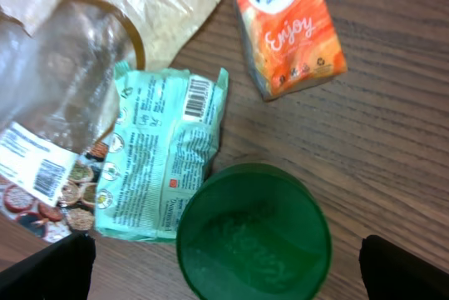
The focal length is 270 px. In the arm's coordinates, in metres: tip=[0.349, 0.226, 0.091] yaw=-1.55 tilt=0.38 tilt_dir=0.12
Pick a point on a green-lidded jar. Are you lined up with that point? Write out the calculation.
Green-lidded jar: at (255, 247)
Where the gripper would land: (233, 229)
Gap right in the picture ≈ 0.009 m
Gap up in the picture ≈ -0.007 m
Picture right, in the arm's axes = (cos(yaw), sin(yaw)) = (cos(-1.55), sin(-1.55)) = (0.021, -1.000)
Picture up, in the arm's axes = (-sin(yaw), cos(yaw)) = (1.000, 0.021)
Move = gap right × picture right + gap up × picture up = 0.009 × (0.021, -1.000) + (-0.007) × (1.000, 0.021) = (-0.007, -0.009) m
Target = tip + move = (0.349, 0.226) + (-0.007, -0.009) = (0.342, 0.217) m
Distance to move = √((-0.007)² + (-0.009)²) = 0.011 m
Lined up (within 0.02 m)? 0.011 < 0.02, so yes
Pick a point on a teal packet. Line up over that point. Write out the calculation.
Teal packet: at (163, 148)
Where the gripper would land: (233, 229)
Gap right in the picture ≈ -0.050 m
Gap up in the picture ≈ 0.031 m
Picture right, in the arm's axes = (cos(yaw), sin(yaw)) = (cos(-1.55), sin(-1.55)) = (0.021, -1.000)
Picture up, in the arm's axes = (-sin(yaw), cos(yaw)) = (1.000, 0.021)
Move = gap right × picture right + gap up × picture up = -0.050 × (0.021, -1.000) + 0.031 × (1.000, 0.021) = (0.030, 0.051) m
Target = tip + move = (0.349, 0.226) + (0.030, 0.051) = (0.379, 0.277) m
Distance to move = √(0.030² + 0.051²) = 0.059 m
Already lined up (within 0.02 m)? 0.059 ≥ 0.02, so no
